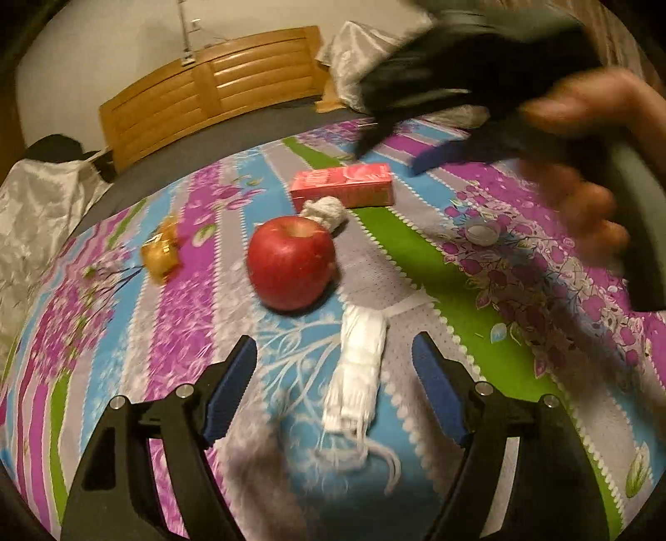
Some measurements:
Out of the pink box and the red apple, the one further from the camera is the pink box.
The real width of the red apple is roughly 74 mm.
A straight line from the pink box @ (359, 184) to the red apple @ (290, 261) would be 163 mm long.
